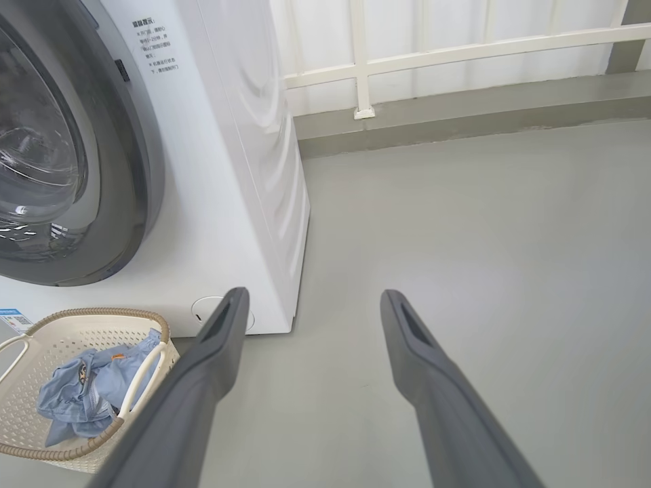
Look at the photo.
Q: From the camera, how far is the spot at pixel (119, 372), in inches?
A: 17.6 inches, roughly.
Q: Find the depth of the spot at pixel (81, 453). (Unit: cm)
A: The depth is 34.2 centimeters.
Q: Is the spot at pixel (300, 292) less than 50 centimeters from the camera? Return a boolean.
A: False
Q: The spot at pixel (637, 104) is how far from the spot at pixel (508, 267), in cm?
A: About 78.6 centimeters apart.
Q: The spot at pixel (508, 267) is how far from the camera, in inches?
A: Approximately 25.0 inches.
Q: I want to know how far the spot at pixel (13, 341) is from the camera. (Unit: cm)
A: 48.4 centimeters, roughly.
